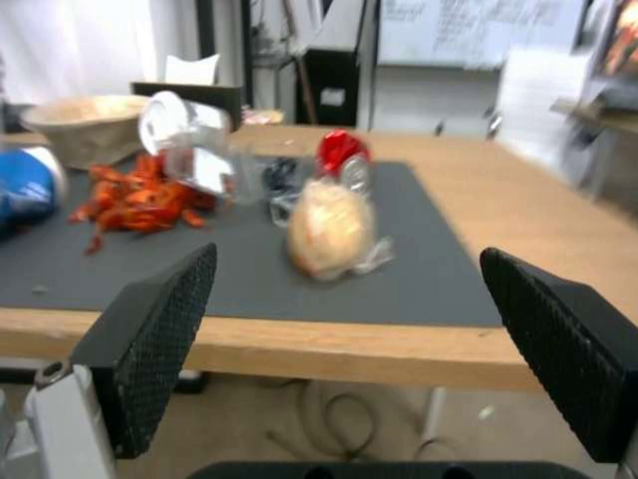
Operator: Give me the depth of the table at column 466, row 193.
Robot: ~52 centimetres
Operator: Give me the depth of the point at column 388, row 30.
Robot: ~238 centimetres
Operator: Give me the depth of the point at column 298, row 100.
Robot: ~278 centimetres
Operator: Give me the depth of the point at column 464, row 227.
Robot: ~42 centimetres
Operator: Give me the depth of the point at column 600, row 313.
Robot: ~8 centimetres
Operator: Give me the depth of the point at column 186, row 390.
Robot: ~114 centimetres
